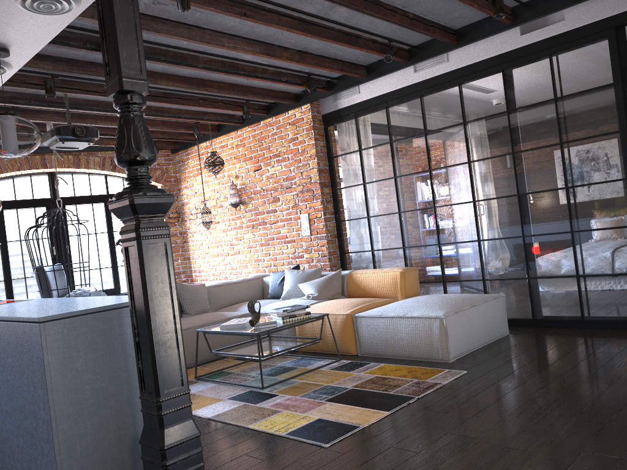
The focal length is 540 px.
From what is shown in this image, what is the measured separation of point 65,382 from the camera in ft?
7.12

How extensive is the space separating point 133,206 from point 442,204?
12.6ft

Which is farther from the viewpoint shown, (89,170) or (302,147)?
(89,170)

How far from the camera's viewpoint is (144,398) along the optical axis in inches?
85.0

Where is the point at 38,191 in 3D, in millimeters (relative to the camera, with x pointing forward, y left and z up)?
(41407, 20988, 3607)

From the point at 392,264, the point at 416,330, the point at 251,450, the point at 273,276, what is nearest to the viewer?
the point at 251,450

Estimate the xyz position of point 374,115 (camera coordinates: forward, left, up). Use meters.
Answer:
(5.86, -0.66, 1.33)

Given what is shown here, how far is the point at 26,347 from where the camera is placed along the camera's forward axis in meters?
2.25

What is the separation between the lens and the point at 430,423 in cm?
280

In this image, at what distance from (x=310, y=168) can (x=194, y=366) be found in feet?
8.59

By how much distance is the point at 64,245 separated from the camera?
7726mm

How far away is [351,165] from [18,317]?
4357 millimetres

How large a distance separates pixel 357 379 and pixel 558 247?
2.18 metres

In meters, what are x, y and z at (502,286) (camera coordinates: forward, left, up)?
(5.02, -1.75, -0.44)

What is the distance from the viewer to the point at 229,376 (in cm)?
434

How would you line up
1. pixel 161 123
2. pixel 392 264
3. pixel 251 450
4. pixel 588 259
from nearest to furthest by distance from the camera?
pixel 251 450 → pixel 588 259 → pixel 392 264 → pixel 161 123

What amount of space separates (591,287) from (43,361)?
410 cm

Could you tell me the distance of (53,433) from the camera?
2.12 meters

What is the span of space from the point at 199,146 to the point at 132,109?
5.73 m

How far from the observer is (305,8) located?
13.3ft

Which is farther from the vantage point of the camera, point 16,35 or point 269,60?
point 269,60

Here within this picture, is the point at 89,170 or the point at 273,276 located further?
the point at 89,170

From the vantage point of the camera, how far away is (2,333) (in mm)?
2449
